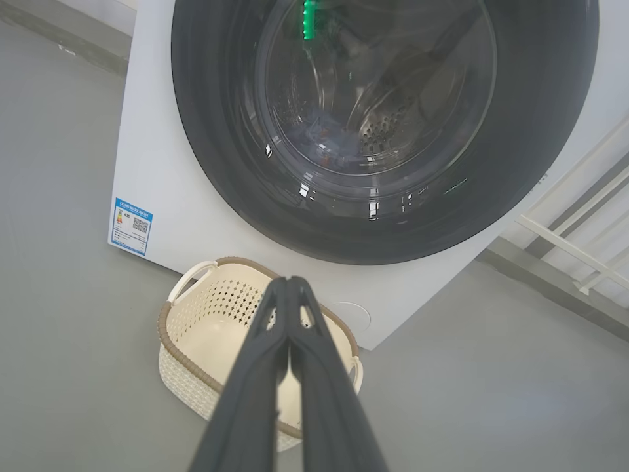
Operator: depth from camera for the white railing at column 618, row 223
[A] 667 mm
[B] 1348 mm
Robot: B
Operator: I need to know which is nearer the camera, point column 487, row 31 or point column 556, row 402.
[A] point column 487, row 31
[B] point column 556, row 402
Robot: A
Operator: how far past point column 584, row 113 is point column 71, row 204, depth-wise
[A] 146 mm
[B] 232 mm
Robot: B
